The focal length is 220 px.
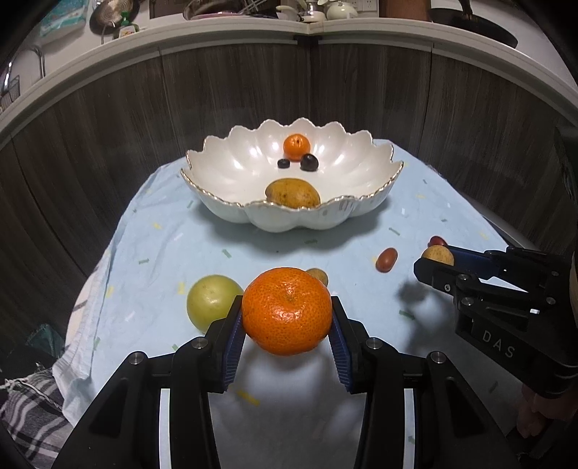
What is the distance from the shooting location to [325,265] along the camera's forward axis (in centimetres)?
21.2

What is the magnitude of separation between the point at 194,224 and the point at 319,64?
0.613 m

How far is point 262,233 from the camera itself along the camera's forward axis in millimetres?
247

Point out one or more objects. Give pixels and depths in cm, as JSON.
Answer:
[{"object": "large mandarin", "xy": [286, 310], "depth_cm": 9.1}]

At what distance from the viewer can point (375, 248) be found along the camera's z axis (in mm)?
225

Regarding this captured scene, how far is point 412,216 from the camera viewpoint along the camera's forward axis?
10.22 inches

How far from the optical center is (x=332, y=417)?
0.369 ft

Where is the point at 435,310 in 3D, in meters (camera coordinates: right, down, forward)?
(0.136, 0.060, 0.163)

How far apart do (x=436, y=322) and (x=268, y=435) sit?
0.532 ft

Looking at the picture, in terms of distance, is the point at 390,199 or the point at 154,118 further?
the point at 154,118

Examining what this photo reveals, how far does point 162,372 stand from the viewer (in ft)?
0.202

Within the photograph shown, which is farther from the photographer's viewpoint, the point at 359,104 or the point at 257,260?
the point at 359,104

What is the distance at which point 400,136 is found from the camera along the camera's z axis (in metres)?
0.460

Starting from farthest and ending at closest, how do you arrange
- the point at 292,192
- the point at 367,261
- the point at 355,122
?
the point at 355,122 → the point at 292,192 → the point at 367,261

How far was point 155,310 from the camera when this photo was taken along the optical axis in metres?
0.175

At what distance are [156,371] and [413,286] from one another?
0.209 metres

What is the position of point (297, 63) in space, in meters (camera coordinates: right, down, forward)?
(0.034, -0.550, 0.504)

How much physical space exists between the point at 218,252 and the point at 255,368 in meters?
0.129
